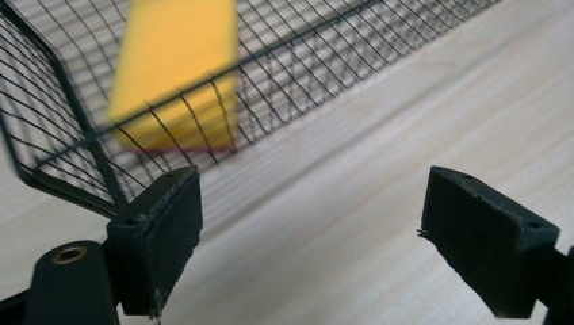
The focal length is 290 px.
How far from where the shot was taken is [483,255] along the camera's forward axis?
7.0 centimetres

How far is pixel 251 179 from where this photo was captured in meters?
0.181

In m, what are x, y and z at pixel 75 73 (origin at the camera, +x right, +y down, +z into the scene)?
(-0.151, -0.063, 0.209)

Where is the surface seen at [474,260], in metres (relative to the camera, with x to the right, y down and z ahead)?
(0.047, 0.025, 0.073)

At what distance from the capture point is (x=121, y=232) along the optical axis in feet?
0.201

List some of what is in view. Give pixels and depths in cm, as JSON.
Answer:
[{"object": "sponge", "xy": [178, 75], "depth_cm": 16.8}]

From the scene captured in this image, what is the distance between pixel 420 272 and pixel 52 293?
16.5 cm

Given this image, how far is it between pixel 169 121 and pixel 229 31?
70 mm

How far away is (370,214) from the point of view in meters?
0.174

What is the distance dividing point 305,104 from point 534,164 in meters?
0.154

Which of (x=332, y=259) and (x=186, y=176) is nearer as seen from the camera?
(x=186, y=176)

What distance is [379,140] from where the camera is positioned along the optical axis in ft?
0.633

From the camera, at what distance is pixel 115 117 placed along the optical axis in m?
0.160

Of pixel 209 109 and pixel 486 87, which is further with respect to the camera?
pixel 486 87

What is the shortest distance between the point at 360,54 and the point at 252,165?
0.117m

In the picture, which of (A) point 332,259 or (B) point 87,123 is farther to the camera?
(B) point 87,123

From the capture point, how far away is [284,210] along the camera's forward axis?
17.4 cm

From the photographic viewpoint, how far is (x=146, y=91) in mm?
164
